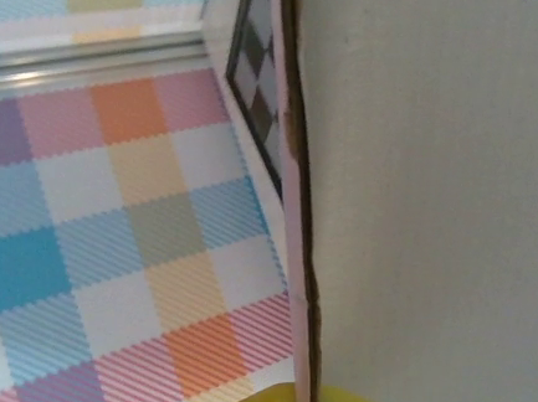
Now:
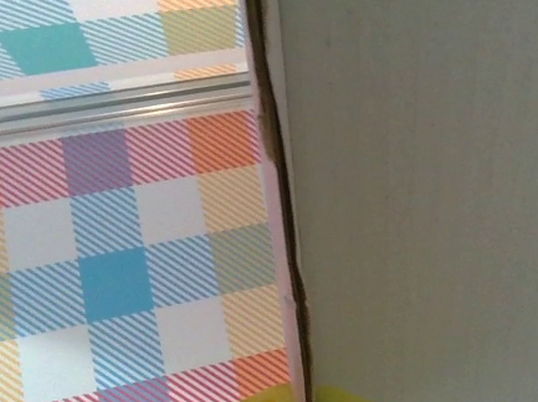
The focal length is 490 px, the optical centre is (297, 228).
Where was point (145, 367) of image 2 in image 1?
[69, 354]
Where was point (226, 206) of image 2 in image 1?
[141, 177]
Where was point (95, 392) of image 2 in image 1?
[12, 388]
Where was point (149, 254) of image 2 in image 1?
[61, 233]
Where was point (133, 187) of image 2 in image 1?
[34, 162]
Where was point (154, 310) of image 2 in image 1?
[73, 292]
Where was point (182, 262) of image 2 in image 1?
[98, 238]
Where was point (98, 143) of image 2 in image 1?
out of view
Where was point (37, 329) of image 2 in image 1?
out of view
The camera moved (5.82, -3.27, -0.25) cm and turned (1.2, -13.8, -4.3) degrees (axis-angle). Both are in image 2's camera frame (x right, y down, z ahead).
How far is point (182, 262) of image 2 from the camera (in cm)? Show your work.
In image 1: (98, 238)
Lens distortion: small
With the camera's turn undone = (98, 238) rotated by (-1.2, 13.8, 4.3) degrees = (225, 238)
Parallax in x = 225 − 182 = 43 px
Pixels from centre = 225 − 297 = -72 px
Depth = (focal length × move right − pixels from centre × move ahead) ÷ parallax = (490 × 5.82 − (-72) × (-0.25)) ÷ 43 = (2851.8 − 18) ÷ 43 = 2833.8 ÷ 43 = 65.9 cm
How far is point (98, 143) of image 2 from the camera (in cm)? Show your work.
In image 1: out of view, so can't triangulate
Depth by eye ≈ 68.9 cm
